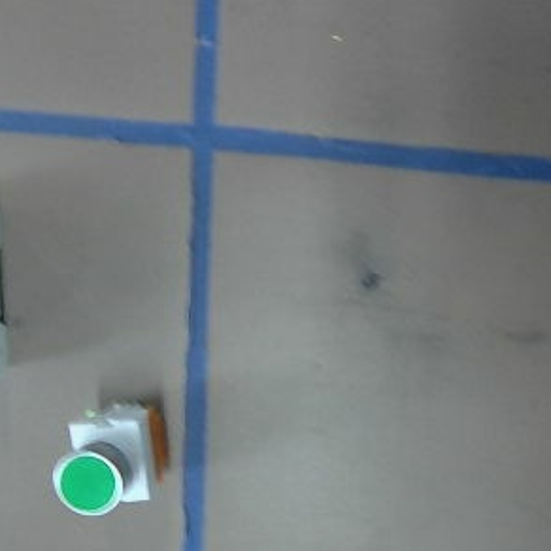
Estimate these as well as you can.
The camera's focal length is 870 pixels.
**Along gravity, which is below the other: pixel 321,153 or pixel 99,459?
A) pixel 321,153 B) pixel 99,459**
A)

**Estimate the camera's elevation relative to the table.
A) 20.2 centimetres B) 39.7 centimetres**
B)

